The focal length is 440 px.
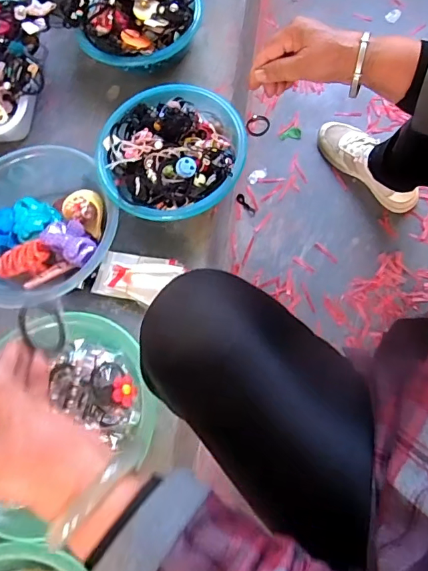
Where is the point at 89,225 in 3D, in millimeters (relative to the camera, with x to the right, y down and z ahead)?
(-187, -101, 705)

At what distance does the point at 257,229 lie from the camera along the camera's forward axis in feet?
2.896

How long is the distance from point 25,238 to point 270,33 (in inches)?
29.48

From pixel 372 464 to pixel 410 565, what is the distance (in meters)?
0.168

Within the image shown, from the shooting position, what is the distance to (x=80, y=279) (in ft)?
2.225

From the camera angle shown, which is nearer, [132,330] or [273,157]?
[132,330]

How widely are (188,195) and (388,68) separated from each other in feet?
1.150

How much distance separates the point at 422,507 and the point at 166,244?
0.528 m

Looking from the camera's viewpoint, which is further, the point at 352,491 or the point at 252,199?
the point at 252,199

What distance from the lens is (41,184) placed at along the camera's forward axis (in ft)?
2.501

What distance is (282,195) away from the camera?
2.907 ft

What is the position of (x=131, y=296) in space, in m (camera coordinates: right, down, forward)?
(-0.116, 0.005, 0.693)

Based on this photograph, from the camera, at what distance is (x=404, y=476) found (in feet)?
0.876

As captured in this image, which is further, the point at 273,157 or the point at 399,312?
the point at 273,157

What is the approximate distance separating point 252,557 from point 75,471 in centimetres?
12.7

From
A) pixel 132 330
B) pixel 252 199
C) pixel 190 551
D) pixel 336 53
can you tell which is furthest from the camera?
pixel 252 199

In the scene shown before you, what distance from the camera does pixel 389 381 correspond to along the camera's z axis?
0.403 metres

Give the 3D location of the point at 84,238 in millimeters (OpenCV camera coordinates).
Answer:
(-189, -81, 693)

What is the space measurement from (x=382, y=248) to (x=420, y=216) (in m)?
0.108

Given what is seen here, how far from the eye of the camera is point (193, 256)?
70.8cm

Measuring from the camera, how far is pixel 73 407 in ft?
2.029

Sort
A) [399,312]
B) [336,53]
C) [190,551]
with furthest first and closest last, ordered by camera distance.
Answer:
[399,312] → [336,53] → [190,551]

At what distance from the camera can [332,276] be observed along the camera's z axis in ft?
2.750
